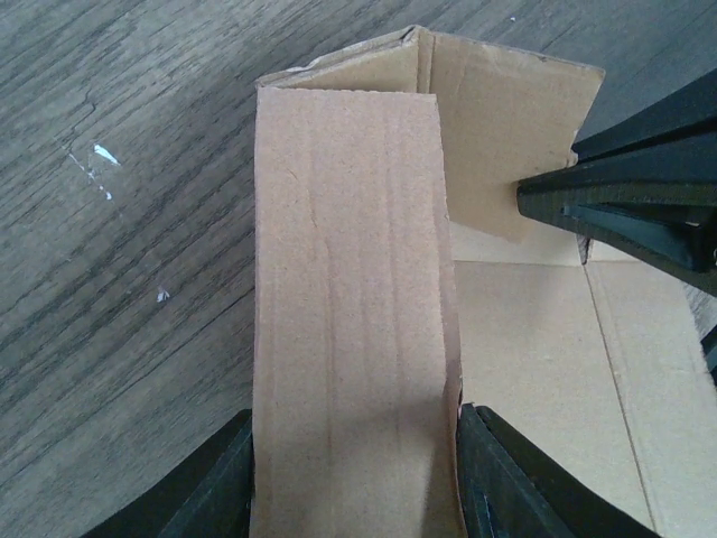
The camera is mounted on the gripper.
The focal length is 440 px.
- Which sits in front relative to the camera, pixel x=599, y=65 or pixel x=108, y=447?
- pixel x=108, y=447
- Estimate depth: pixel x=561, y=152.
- around 0.142 m
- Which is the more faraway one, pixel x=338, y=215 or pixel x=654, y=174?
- pixel x=654, y=174
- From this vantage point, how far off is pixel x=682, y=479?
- around 0.205 m
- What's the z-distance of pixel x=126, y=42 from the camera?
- around 0.186 m
